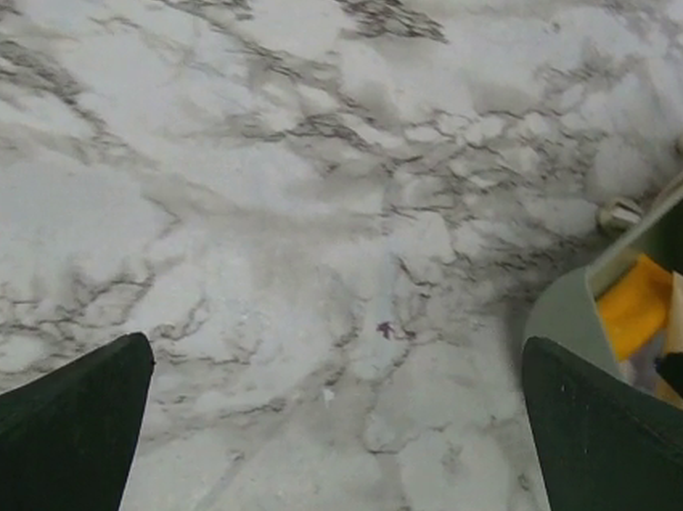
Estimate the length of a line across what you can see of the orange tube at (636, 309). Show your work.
True size ≈ 3.6 cm
Endpoints: (613, 286), (659, 331)
Apparent size = √((659 - 613)² + (331 - 286)²) = 64 px
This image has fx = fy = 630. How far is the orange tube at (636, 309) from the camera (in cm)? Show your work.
Distance from the camera = focal length × true size / apparent size = 630 × 3.6 / 64 = 35.4 cm
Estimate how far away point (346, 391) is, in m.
0.310
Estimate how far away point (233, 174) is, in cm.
28.4
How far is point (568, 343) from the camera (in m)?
0.300
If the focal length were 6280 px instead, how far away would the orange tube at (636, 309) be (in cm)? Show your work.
Distance from the camera = focal length × true size / apparent size = 6280 × 3.6 / 64 = 353.2 cm
